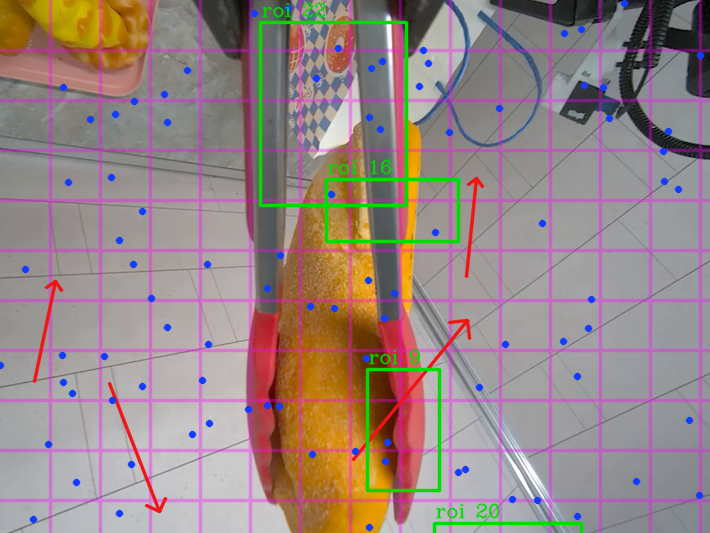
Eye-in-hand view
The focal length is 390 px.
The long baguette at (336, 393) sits 13.0 centimeters from the camera.
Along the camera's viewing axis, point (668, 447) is 66.9 centimeters out.
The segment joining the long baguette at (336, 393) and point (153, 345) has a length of 45.9 centimeters.
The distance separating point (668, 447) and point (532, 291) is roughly 29.4 centimeters.
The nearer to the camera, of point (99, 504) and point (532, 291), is point (99, 504).
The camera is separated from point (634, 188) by 68.0 centimeters.
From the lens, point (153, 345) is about 50.2 centimeters away.
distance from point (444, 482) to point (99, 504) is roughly 51.0 centimeters
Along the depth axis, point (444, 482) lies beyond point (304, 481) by 54.5 centimeters.
